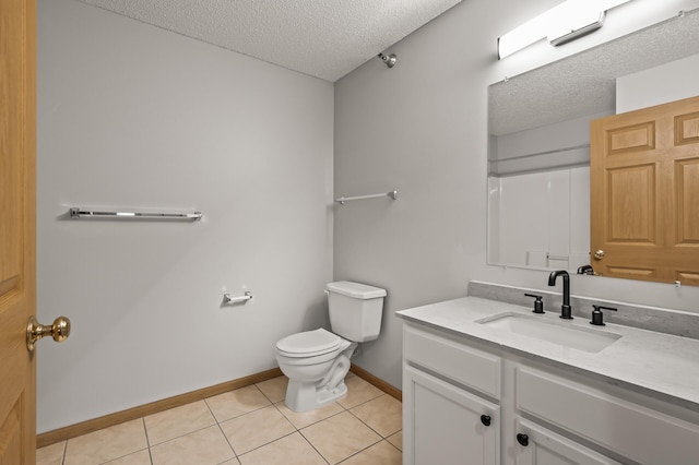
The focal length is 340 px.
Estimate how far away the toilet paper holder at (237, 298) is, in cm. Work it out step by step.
Edge pixels: (222, 299), (252, 297)
Physical span ≈ 21.7 cm
Span in pixels = √((252 - 222)² + (299 - 297)²) = 30 px
Depth = focal length · physical span / span in pixels = 340 · 21.7 / 30 = 245.9 cm
